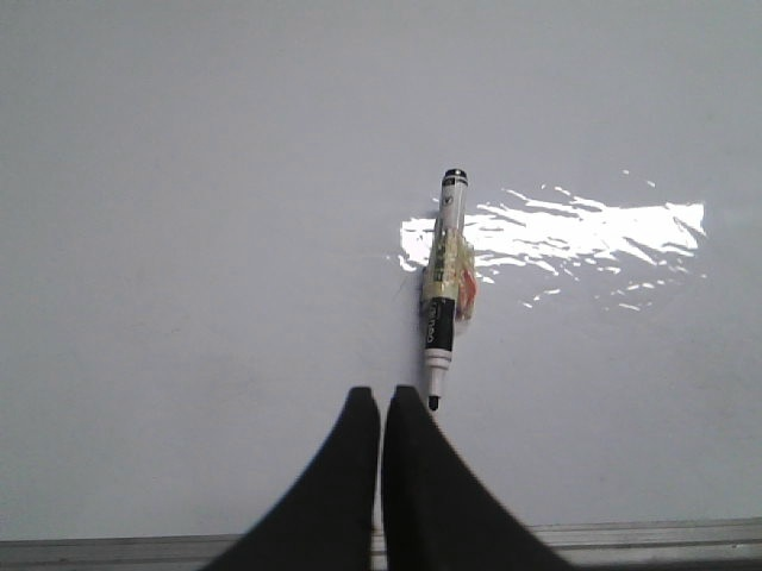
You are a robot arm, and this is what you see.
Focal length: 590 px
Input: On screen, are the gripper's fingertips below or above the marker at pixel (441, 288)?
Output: Below
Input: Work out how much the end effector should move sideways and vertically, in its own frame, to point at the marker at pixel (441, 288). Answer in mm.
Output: Right: 34mm; down: 50mm
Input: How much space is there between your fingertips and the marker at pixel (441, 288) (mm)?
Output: Approx. 198mm
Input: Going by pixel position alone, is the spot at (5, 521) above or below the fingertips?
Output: Below
